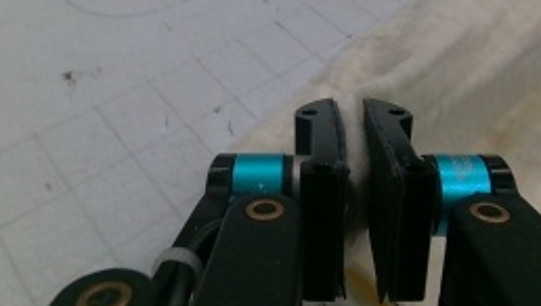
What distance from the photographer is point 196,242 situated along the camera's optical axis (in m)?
0.072

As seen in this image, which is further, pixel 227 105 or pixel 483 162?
pixel 227 105

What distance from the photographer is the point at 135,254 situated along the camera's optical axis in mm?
127

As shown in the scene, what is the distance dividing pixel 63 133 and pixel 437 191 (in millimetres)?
118

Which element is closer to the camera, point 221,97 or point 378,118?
point 378,118

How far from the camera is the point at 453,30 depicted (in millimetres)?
124

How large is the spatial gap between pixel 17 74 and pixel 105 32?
34 mm

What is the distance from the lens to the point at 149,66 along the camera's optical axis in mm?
168

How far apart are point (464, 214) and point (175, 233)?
0.279 ft

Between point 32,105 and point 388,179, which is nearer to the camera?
point 388,179

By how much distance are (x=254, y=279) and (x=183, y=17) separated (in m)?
0.150

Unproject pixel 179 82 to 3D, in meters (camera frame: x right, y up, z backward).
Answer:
(-0.032, 0.025, -0.164)

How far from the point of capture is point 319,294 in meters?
0.082

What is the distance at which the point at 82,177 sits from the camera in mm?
139

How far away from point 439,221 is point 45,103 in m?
0.131

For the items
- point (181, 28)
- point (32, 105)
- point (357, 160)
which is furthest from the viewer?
point (181, 28)

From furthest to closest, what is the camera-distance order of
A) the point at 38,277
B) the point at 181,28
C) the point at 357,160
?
the point at 181,28 > the point at 38,277 > the point at 357,160

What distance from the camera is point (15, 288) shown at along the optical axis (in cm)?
12.0

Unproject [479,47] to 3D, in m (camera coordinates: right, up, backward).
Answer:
(0.060, 0.031, -0.125)

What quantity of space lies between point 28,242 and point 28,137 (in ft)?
0.118

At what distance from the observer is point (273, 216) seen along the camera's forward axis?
0.227 feet

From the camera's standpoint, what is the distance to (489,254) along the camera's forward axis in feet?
0.197

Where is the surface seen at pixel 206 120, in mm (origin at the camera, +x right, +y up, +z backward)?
(-21, 11, -155)
